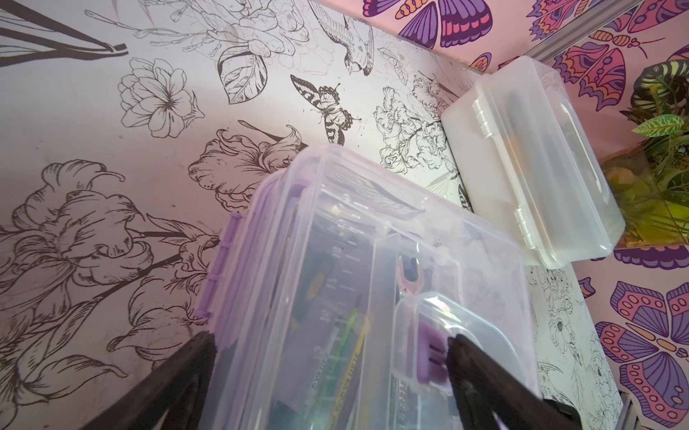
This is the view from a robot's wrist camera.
Q1. What's the depth of the spot at pixel (x=325, y=66) in this frame?
A1. ~0.297 m.

Q2. What depth would a depth sensor at the camera report for the spot at pixel (x=109, y=396)?
A2. ~0.136 m.

Q3. Give me the depth of the spot at pixel (x=78, y=414).
A3. ~0.128 m.

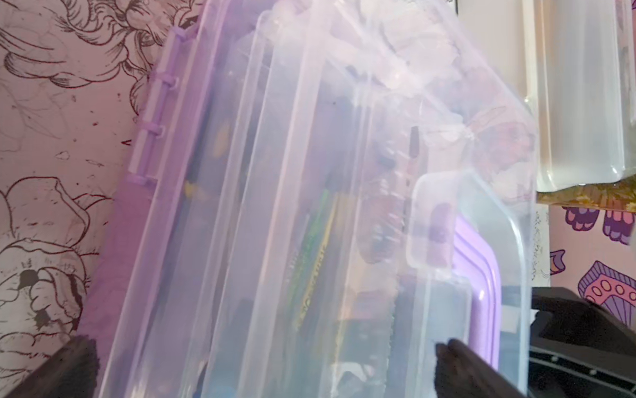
Q4. What's the depth of the spot at pixel (x=587, y=374) in this frame?
A4. ~0.221 m.

Q5. What depth would a depth sensor at the camera report for the spot at pixel (x=104, y=167)?
A5. ~0.152 m.

Q6. Give me the depth of the spot at pixel (x=107, y=12).
A6. ~0.147 m.

